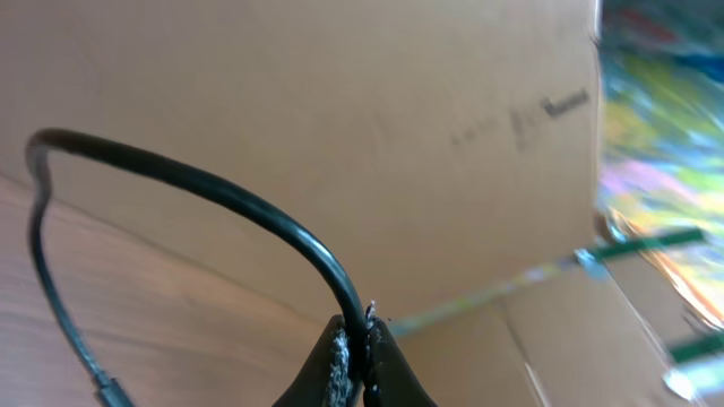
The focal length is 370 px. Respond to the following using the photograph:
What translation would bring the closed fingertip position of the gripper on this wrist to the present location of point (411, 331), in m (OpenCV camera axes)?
(0.160, 0.391, 1.124)

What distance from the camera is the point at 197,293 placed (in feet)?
2.133

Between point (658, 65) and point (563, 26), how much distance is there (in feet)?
5.761

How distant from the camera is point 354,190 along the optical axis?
2.110ft

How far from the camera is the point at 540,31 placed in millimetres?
495

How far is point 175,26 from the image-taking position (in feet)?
1.252

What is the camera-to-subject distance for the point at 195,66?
0.418m

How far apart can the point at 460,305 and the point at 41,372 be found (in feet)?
3.435

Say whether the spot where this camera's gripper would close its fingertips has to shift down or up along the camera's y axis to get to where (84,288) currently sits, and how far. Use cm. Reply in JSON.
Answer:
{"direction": "down", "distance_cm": 7.8}

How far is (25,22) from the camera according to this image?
347 millimetres

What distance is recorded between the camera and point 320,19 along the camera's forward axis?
16.28 inches

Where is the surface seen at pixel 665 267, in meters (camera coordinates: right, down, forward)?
(0.822, 0.172, 0.988)

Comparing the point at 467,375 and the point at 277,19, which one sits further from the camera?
the point at 467,375

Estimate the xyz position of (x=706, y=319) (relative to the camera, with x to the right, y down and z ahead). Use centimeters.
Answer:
(84.2, 28.3, 89.4)

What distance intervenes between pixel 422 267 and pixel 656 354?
623 mm

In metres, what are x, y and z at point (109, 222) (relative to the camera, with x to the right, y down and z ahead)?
(-0.384, 0.027, 0.550)

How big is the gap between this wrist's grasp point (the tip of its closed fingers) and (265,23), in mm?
399

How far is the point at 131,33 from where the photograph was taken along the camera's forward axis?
37.6 centimetres

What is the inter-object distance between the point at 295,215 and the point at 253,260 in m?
0.148

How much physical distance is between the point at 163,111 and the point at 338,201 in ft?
1.017

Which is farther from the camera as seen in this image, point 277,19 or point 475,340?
point 475,340

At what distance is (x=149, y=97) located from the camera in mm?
431

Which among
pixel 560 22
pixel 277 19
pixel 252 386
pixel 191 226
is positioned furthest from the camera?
pixel 252 386

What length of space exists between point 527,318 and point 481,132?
28.27 inches

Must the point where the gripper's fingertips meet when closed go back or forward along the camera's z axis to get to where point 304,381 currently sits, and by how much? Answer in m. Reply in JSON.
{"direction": "back", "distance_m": 0.034}

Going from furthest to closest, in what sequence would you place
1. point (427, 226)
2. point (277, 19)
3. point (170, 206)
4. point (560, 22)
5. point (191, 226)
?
1. point (427, 226)
2. point (191, 226)
3. point (170, 206)
4. point (560, 22)
5. point (277, 19)

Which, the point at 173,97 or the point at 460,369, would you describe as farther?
the point at 460,369
